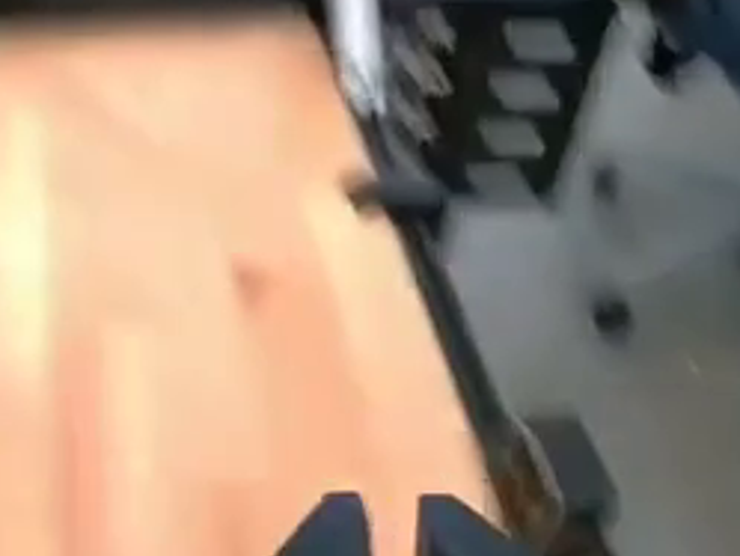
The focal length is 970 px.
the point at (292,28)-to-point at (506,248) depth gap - 1005mm
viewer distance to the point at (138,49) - 631mm
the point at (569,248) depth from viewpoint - 1693mm
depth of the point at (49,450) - 394mm
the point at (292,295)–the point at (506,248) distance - 1229mm
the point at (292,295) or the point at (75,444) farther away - The point at (292,295)
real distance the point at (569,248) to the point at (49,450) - 1388mm
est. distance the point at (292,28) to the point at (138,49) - 108mm
